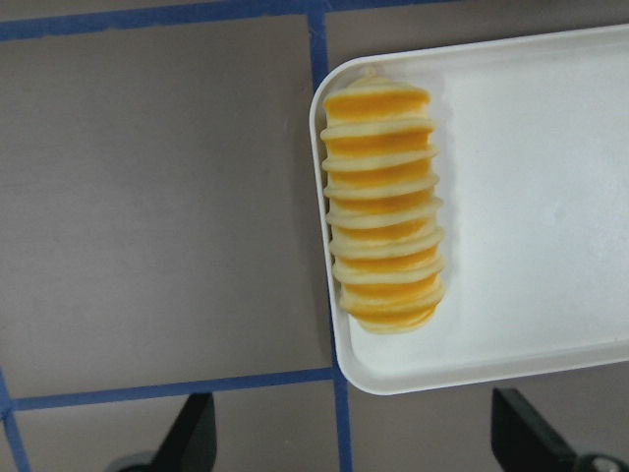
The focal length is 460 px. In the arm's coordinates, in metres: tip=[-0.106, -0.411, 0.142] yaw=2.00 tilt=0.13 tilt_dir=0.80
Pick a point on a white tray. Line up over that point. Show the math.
White tray: pixel (529, 110)
Spot straight below the gripper: (325, 278)
Error right in the image ≈ 0.127 m
Error up in the image ≈ 0.101 m
Image right, in the arm's axes = (cos(yaw), sin(yaw)) = (cos(2.00), sin(2.00)) = (-0.416, 0.909)
Image up, in the arm's axes = (-sin(yaw), cos(yaw)) = (-0.909, -0.416)
Move = error right × image right + error up × image up = 0.127 × (-0.416, 0.909) + 0.101 × (-0.909, -0.416) = (-0.145, 0.073) m
New position = tip + move = (-0.106, -0.411) + (-0.145, 0.073) = (-0.251, -0.338) m
Length of the move = √((-0.145)² + 0.073²) = 0.162 m
Already lined up (within 0.02 m)? 0.162 ≥ 0.02, so no
